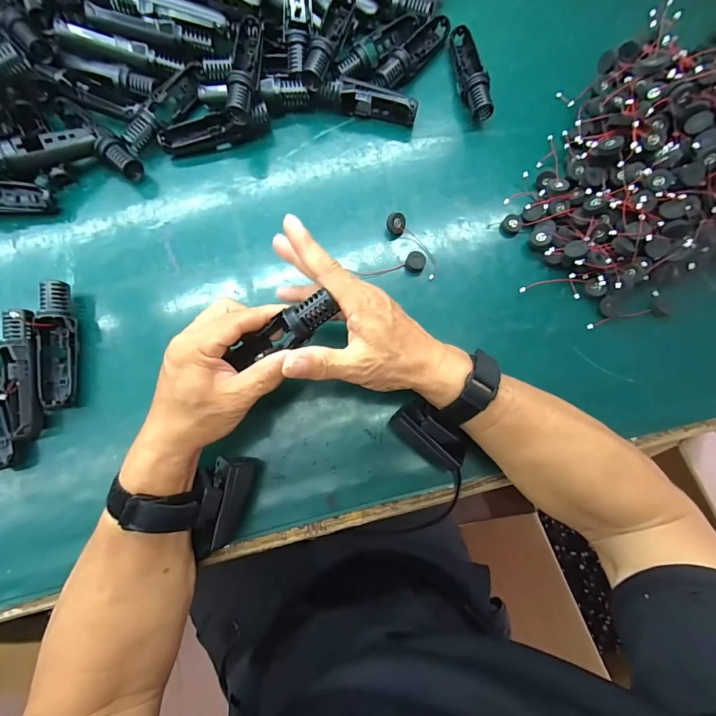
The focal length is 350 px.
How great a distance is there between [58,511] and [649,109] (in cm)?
67.5

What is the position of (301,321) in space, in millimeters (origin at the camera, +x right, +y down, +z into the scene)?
(-43, -28, 268)

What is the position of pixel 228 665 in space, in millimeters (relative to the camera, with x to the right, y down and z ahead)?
(-168, 398, 453)

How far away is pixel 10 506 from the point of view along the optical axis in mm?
317

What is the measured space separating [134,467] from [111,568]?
73 millimetres

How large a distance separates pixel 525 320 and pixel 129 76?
0.503m

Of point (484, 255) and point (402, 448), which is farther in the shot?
point (484, 255)

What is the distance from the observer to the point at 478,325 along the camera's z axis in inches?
14.37

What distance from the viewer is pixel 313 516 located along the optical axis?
329 mm

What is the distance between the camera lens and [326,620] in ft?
1.354

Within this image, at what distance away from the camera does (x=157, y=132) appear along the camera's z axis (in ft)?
1.255

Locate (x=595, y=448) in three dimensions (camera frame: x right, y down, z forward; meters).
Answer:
(0.181, 0.069, 0.266)

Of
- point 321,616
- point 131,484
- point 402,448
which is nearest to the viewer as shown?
point 131,484

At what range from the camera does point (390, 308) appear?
0.269 metres

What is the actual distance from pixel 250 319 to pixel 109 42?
371mm

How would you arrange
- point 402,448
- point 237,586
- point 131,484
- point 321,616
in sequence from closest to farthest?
point 131,484
point 402,448
point 321,616
point 237,586

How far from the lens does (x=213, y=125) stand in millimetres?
386

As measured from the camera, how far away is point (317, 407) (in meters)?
0.349

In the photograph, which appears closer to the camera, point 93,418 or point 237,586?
point 93,418

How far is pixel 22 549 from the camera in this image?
12.27 inches

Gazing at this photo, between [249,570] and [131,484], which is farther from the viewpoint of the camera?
[249,570]

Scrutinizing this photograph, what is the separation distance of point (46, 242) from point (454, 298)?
1.436 ft

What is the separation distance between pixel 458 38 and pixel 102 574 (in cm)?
64.6
